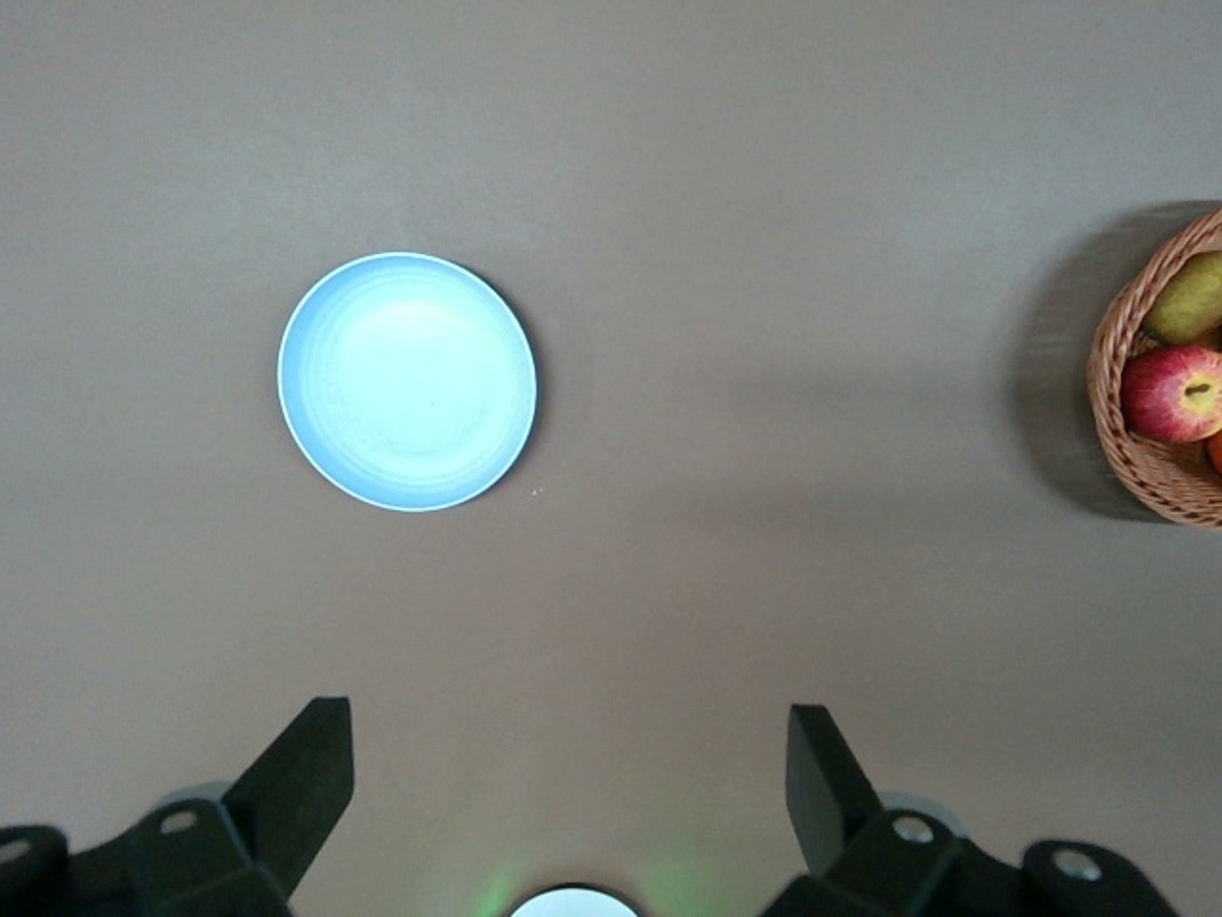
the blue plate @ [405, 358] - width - 20 cm
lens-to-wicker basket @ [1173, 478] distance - 57 cm
